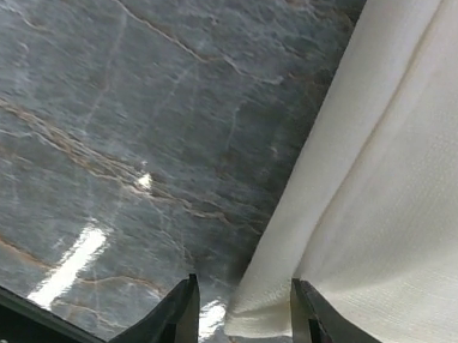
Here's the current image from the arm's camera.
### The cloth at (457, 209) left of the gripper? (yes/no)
no

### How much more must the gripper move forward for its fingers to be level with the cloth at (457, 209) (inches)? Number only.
0.6

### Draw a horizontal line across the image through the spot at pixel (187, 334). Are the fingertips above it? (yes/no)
yes

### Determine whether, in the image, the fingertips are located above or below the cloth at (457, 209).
below

